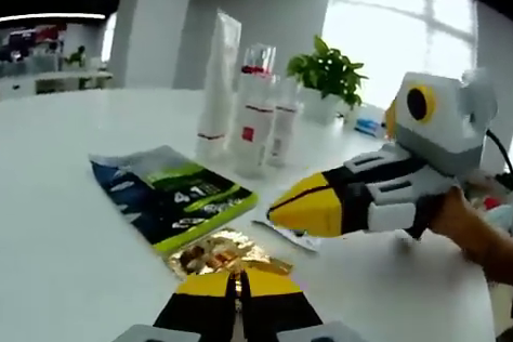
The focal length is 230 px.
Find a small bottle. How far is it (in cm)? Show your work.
Location: (288, 102)
Edge pixels: (275, 164), (292, 78)
Size in pixels = √((292 - 275)² + (164 - 78)²) = 88 px
Physical size ≈ 12.5 cm
Distance from the camera = focal length × physical size / size in pixels = 230 × 12.5 / 88 = 32.7 cm
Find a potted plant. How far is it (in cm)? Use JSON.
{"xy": [328, 75], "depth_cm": 85.4}
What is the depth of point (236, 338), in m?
0.094
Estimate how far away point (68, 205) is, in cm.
15.9
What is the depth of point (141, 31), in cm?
212.2
